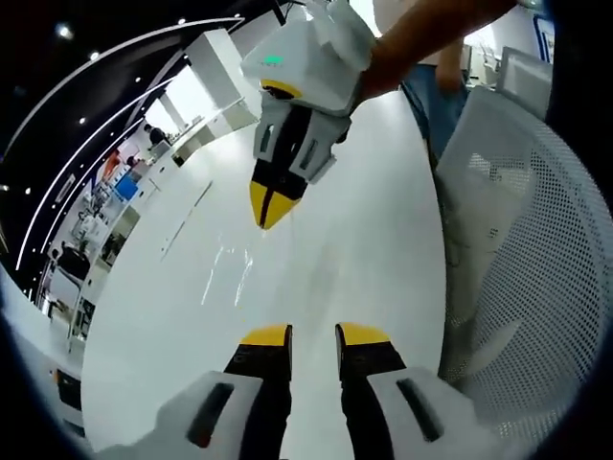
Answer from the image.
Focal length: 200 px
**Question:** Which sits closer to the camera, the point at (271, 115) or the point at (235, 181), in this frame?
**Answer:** The point at (271, 115).

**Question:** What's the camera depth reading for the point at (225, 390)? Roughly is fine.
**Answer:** Around 5cm.

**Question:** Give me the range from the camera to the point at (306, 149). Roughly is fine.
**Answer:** Around 17cm.

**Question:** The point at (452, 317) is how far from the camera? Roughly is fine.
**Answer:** Around 16cm.

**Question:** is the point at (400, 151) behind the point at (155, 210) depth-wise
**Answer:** No.

